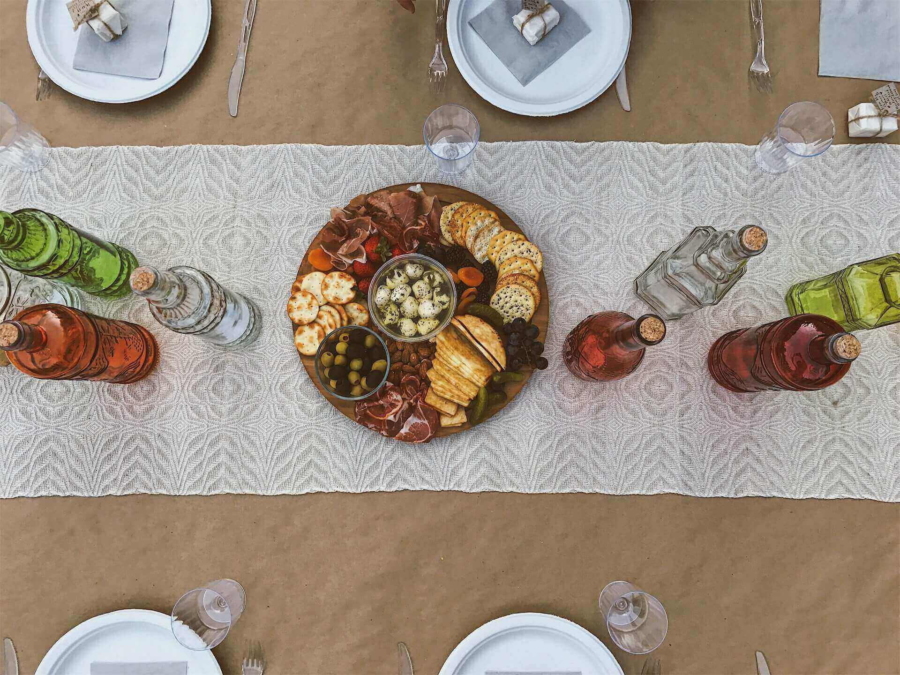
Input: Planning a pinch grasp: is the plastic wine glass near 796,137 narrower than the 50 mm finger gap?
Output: no
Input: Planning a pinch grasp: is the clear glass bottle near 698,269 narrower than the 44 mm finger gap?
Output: no
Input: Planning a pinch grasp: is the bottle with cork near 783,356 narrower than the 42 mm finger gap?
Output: no
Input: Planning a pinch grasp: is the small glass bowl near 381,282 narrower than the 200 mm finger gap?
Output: yes
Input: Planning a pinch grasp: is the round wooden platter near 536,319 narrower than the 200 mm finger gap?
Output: no
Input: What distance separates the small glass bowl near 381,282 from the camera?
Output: The small glass bowl near 381,282 has a depth from the camera of 783 mm.
